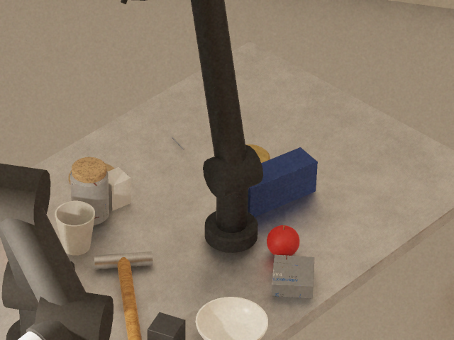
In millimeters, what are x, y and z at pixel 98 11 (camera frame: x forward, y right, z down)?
(5762, -407, -501)

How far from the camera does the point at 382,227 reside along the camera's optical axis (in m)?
3.578

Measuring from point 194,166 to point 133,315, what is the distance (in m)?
0.495

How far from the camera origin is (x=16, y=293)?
10.329ft

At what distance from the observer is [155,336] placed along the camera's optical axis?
325.8cm

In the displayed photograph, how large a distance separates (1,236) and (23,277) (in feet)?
0.417

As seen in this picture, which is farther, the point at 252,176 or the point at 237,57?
the point at 237,57

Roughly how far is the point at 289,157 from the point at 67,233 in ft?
1.582

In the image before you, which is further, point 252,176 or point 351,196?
point 351,196

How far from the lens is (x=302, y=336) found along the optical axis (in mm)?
4592

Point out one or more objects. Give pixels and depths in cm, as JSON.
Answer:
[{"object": "box", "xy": [293, 276], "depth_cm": 341.0}, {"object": "block", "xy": [118, 188], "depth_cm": 357.7}]

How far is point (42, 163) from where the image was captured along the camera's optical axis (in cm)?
371.9

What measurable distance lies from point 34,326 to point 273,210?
85.1 centimetres

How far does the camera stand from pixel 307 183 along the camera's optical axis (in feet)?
11.924

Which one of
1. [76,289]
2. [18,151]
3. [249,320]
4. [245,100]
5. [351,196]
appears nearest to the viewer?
[76,289]

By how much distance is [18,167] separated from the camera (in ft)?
9.537

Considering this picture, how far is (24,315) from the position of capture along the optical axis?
3197 millimetres

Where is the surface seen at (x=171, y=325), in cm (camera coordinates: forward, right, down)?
(326.5, -10.0, 27.9)
